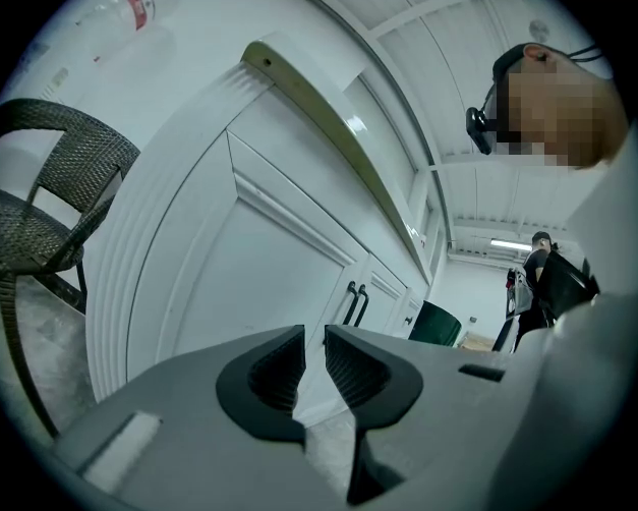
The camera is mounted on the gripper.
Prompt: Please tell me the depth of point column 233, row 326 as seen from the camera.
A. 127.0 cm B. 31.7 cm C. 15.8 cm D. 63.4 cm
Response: C. 15.8 cm

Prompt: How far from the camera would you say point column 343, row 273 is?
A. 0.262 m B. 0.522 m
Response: A. 0.262 m

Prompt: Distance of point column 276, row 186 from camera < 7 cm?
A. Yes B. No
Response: B. No

